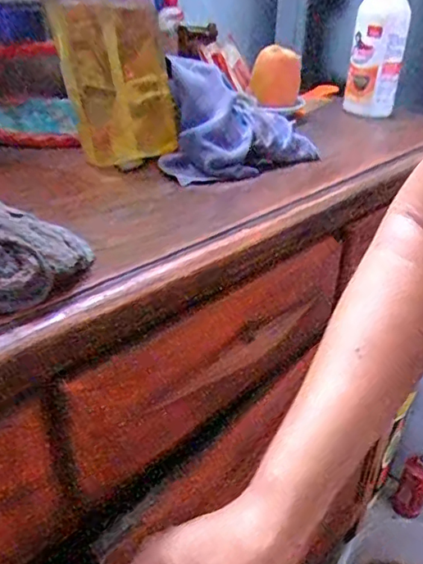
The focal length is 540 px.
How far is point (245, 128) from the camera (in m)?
0.492
